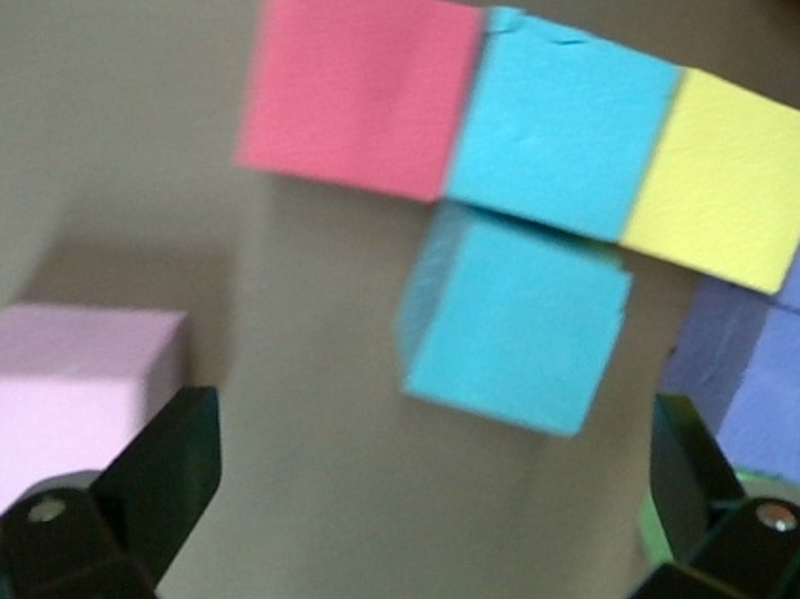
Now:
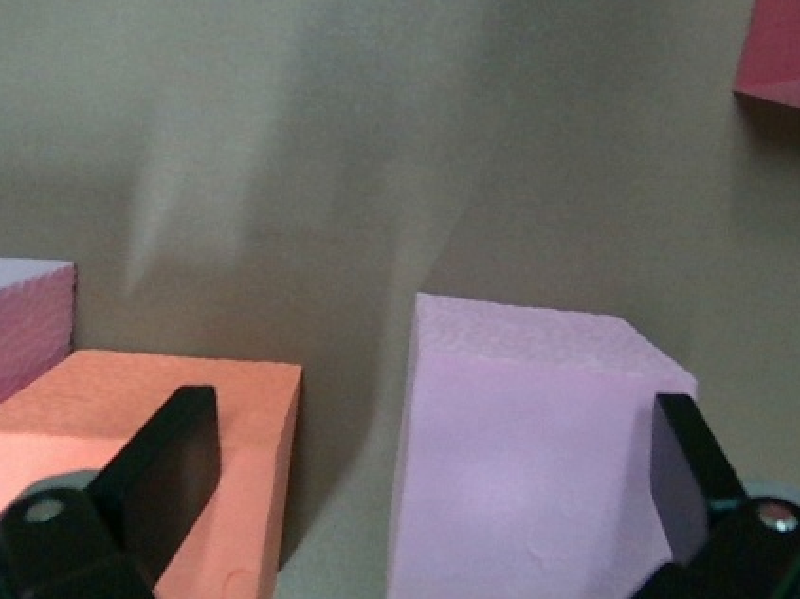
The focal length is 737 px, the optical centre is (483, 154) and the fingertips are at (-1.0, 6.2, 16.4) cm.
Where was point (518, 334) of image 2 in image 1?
[47, 344]
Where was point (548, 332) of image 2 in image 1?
[80, 339]
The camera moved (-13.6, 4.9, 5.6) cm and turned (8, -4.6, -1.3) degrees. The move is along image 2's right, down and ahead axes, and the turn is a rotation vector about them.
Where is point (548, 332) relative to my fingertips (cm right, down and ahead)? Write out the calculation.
Match in image 1: (80, 339)
Lens distortion: small
Corrected for the turn = (80, 339) rotated by (-8, 4.6, 1.3) degrees = (133, 434)
Parallax in x = 133 - 548 = -415 px
Pixels from centre = 133 - 483 = -350 px
Depth = (focal length * move right - pixels from centre * move ahead) / parallax = (737 * (-13.6) - (-350) * 5.6) / (-415) = (-10023.2 - (-1960)) / (-415) = -8063.2 / (-415) = 19.4 cm
Right of the camera = (x - centre x) * depth / focal length = (548 - 483) * 19.4 / 737 = 1.7 cm
Down from the camera = (y - centre y) * depth / focal length = (332 - 154) * 19.4 / 737 = 4.7 cm
Offset = (right, down, depth) - fingertips = (1.7, 4.7, 19.4) - (-1.0, 6.2, 16.4) = (2.7, -1.5, 3.0) cm
If I closed now, would that point be between the fingertips? no
